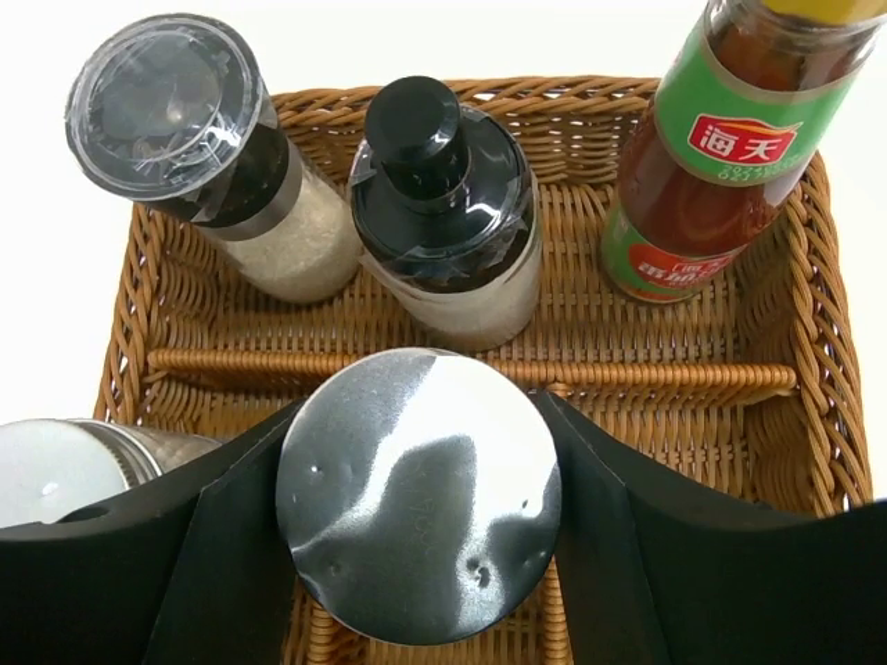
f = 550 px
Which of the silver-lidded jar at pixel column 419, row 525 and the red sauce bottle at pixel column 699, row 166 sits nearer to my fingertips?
silver-lidded jar
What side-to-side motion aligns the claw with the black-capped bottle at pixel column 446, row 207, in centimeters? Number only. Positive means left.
-0.6
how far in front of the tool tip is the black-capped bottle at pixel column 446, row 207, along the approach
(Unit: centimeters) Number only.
4.9
